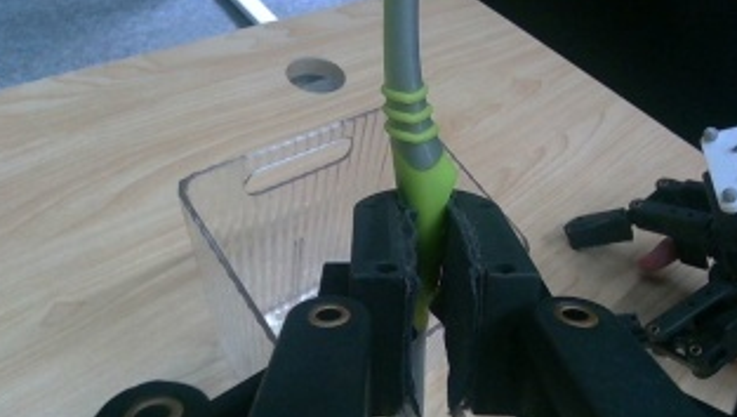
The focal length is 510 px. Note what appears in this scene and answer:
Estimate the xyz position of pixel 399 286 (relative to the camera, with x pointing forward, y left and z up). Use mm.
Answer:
(78, -5, -12)

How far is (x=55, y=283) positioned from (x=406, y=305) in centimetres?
26.2

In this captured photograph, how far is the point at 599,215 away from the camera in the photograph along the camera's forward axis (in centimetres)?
33.6

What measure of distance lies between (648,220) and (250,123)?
28.1 cm

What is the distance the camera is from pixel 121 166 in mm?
335

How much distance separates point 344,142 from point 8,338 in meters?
0.193

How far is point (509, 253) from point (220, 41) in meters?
0.417

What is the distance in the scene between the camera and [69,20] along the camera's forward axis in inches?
54.50

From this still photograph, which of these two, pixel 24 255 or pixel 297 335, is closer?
pixel 297 335

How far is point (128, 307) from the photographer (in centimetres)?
27.3

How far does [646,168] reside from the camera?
0.430 metres

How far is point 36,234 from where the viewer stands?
0.292 metres

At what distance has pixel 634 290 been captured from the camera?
34.0 cm

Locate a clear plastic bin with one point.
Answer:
(264, 194)

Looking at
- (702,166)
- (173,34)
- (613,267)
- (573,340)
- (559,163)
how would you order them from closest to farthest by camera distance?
(573,340) < (613,267) < (559,163) < (702,166) < (173,34)

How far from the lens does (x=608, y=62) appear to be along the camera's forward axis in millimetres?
1179

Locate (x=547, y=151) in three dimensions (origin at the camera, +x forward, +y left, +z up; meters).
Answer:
(0.421, -0.148, 0.046)

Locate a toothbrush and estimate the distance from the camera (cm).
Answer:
(410, 142), 9.6 cm

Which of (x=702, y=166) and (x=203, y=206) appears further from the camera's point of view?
(x=702, y=166)
